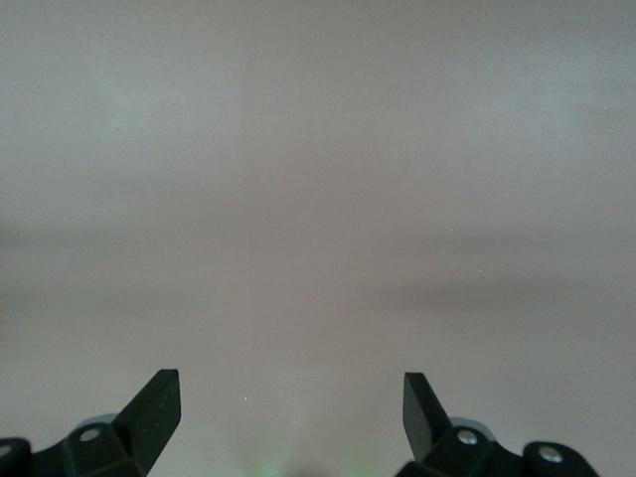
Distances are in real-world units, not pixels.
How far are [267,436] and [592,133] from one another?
68.1 cm

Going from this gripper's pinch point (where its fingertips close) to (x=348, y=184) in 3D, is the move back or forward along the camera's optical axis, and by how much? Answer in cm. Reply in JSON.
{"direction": "forward", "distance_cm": 38.7}

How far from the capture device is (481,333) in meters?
0.600

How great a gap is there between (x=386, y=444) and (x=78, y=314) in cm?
54.2

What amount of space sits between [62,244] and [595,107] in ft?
2.597

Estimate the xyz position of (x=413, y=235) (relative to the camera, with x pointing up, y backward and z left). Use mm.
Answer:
(7, -567, -137)

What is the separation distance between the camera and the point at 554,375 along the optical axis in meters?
0.614

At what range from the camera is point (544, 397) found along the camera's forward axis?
62.3 centimetres

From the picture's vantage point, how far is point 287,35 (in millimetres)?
507

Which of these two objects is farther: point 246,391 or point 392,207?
point 246,391

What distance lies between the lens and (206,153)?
540 millimetres

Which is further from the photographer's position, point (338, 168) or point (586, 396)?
point (586, 396)

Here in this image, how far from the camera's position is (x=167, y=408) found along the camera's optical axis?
0.457 ft

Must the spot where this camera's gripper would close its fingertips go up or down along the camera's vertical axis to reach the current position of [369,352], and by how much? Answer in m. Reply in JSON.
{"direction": "down", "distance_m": 0.118}

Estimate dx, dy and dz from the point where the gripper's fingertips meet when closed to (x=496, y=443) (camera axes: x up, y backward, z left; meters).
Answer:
(0.003, 0.057, -0.060)

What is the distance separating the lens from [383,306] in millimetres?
591

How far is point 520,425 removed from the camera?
2.079 ft

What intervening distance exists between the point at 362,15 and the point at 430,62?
11.0cm

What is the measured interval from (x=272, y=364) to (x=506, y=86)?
53.2 cm

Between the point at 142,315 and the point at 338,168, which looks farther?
the point at 142,315

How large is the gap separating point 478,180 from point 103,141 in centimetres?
53.4

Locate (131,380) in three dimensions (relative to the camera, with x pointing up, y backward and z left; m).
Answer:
(-0.228, -0.620, 0.307)

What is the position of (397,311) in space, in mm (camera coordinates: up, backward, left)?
(-110, -592, -118)

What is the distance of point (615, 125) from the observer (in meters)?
0.532

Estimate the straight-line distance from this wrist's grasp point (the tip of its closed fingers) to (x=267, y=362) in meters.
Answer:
0.474
